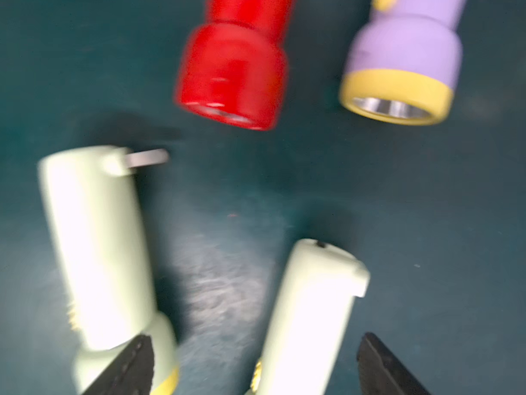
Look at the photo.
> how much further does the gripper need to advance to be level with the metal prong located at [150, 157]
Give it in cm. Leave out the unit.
7.7
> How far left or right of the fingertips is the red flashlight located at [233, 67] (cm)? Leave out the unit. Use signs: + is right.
-0.8
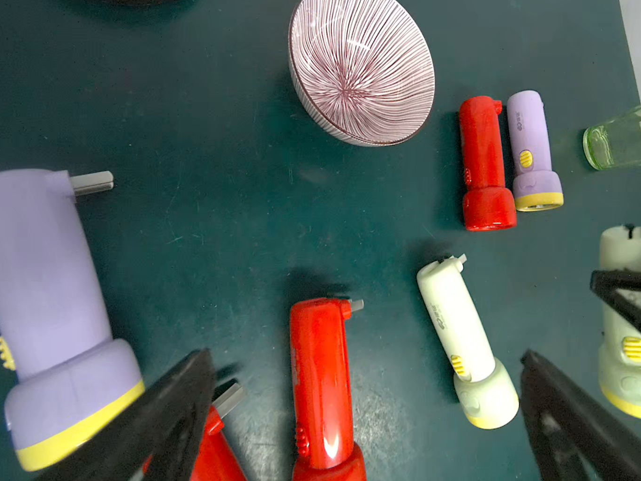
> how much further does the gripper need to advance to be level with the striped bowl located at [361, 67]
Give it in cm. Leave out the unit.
21.4
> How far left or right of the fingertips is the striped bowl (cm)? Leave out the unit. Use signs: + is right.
-0.5
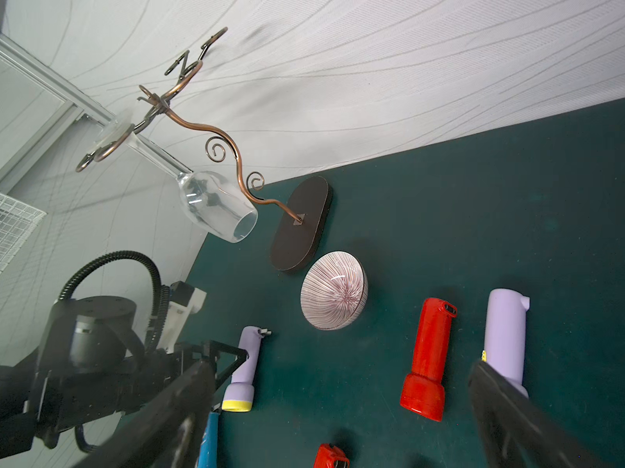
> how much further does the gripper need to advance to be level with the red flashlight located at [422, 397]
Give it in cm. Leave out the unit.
11.8
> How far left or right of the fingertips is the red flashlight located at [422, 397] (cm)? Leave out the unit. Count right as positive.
9.2
